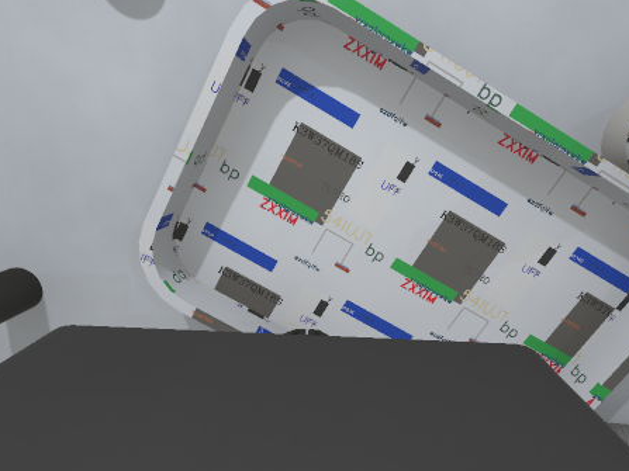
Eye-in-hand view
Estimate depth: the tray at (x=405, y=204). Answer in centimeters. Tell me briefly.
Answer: The distance from the camera to the tray at (x=405, y=204) is 16.4 centimeters.
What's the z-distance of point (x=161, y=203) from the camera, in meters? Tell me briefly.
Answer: Along the camera's viewing axis, point (x=161, y=203) is 0.153 meters out.
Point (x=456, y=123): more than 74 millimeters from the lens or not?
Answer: Yes
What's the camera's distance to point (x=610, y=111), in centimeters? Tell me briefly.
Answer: From the lens, point (x=610, y=111) is about 14.9 centimeters away.
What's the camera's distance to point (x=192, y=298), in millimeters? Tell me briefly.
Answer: The depth of point (x=192, y=298) is 167 millimeters.
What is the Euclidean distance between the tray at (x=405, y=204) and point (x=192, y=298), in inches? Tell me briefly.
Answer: Between the tray at (x=405, y=204) and point (x=192, y=298), the distance is 4.3 inches.
